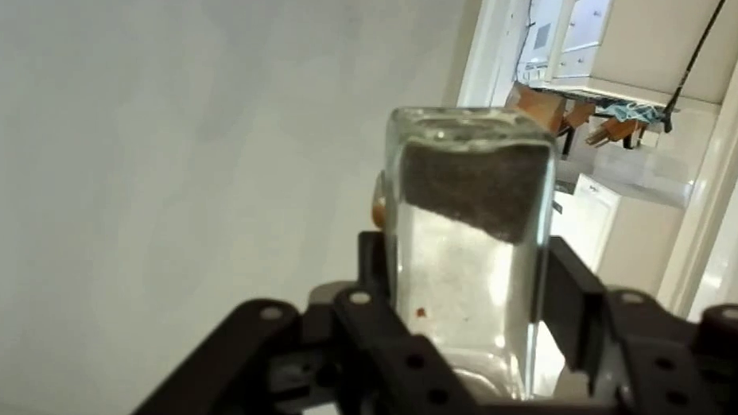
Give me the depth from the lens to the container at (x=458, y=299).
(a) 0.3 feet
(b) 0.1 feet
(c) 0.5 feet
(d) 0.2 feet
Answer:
(c)
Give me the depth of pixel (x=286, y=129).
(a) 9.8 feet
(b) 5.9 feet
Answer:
(b)
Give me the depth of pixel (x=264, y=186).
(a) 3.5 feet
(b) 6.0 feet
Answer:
(b)
